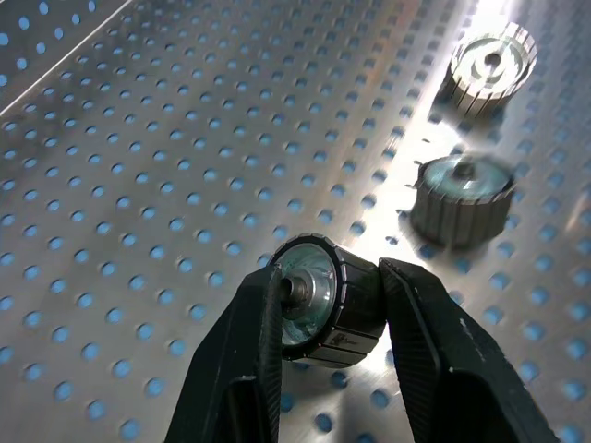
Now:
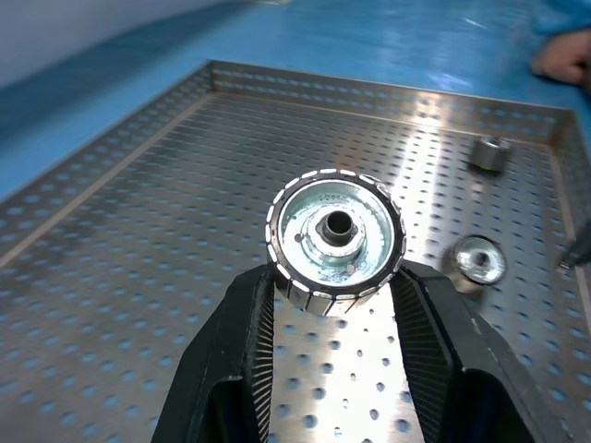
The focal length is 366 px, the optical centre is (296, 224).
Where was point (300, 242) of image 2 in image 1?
moved
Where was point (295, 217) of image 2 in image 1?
moved
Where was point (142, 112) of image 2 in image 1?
out of view
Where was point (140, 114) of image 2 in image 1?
out of view
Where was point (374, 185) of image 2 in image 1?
moved
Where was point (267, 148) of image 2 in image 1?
out of view
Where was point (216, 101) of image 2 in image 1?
out of view
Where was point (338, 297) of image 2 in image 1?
moved
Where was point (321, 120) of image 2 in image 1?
out of view
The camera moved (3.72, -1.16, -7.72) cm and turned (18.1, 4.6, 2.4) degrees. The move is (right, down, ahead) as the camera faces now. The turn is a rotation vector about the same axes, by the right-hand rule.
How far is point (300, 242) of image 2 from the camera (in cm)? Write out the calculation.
In image 1: it moved, so can't triangulate
Depth by eye ≈ 9.5 cm
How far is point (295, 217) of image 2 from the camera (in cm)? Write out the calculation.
In image 1: it moved, so can't triangulate
Depth by eye ≈ 9.8 cm
